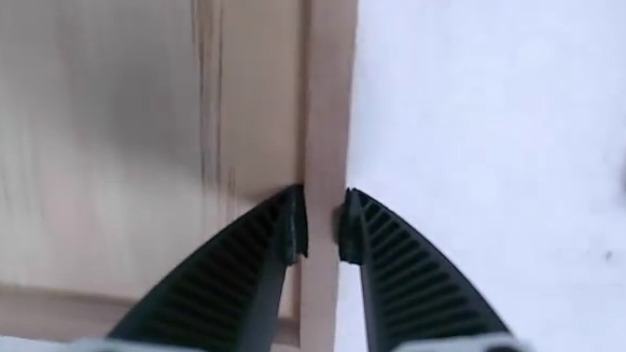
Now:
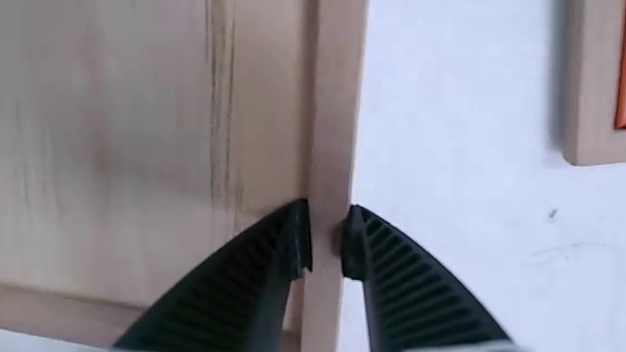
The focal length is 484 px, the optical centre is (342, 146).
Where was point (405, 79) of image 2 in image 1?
[472, 96]
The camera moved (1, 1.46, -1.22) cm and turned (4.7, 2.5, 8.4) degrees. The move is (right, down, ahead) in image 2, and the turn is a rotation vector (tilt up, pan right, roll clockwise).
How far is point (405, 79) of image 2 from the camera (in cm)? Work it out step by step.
In image 1: (472, 96)
Lens distortion: small
With the camera's turn undone = (472, 96) rotated by (-4.7, -2.5, -8.4) degrees = (443, 119)
Shift in y = 119 - 79 = 40 px
Pixels from centre = 119 - 146 = -27 px
Depth = (focal length * move down - pixels from centre * move ahead) / shift = (484 * 1.46 - (-27) * (-1.22)) / 40 = (706.64 - 32.94) / 40 = 673.7 / 40 = 16.8 cm
